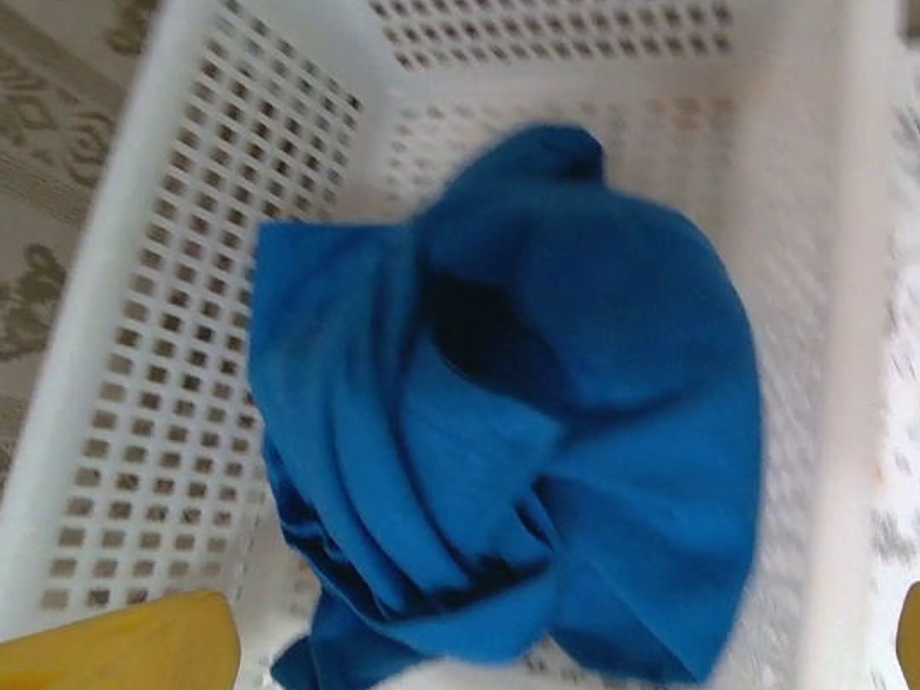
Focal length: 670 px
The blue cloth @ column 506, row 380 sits 110 mm from the gripper's fingertips.
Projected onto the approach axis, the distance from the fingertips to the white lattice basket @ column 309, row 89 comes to 256 mm.
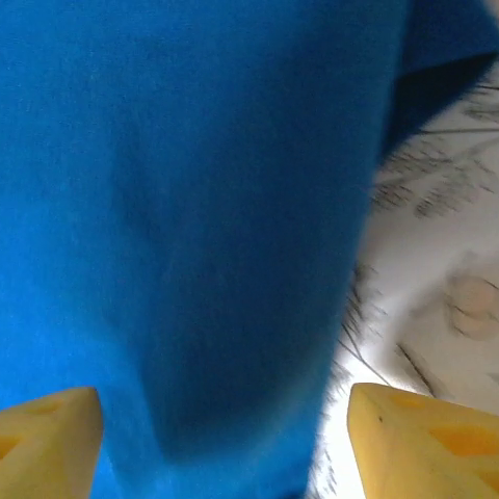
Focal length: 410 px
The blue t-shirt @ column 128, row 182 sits 60 mm from the gripper's fingertips.
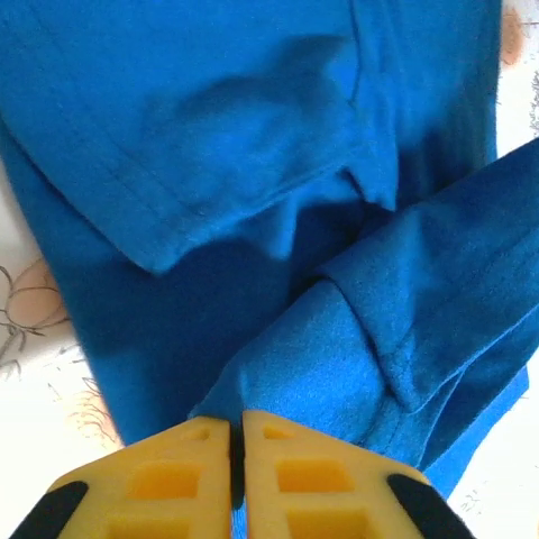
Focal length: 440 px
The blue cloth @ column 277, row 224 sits 62 mm from the gripper's fingertips.
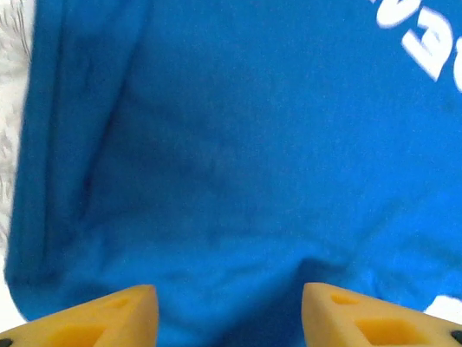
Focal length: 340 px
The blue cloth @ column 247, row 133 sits 85 mm from the gripper's fingertips.
